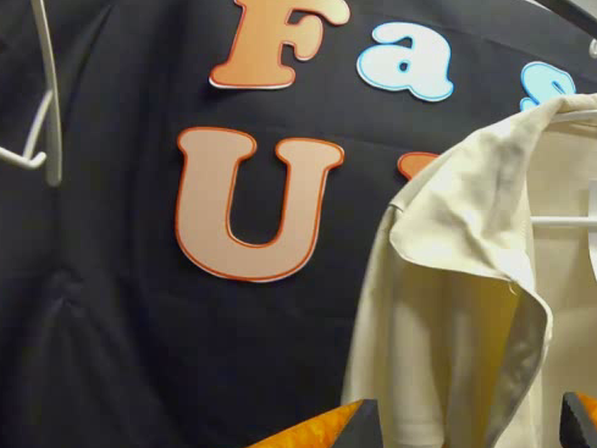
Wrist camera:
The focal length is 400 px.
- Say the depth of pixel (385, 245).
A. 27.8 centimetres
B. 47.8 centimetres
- A
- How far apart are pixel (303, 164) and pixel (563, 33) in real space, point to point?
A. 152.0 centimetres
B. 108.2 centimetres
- B
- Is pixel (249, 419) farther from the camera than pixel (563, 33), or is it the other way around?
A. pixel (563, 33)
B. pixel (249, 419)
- A
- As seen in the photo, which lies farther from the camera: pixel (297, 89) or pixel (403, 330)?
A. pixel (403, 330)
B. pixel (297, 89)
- B
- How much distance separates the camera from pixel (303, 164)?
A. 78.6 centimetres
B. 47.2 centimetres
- A
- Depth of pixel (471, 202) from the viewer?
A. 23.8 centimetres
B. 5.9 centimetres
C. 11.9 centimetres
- A
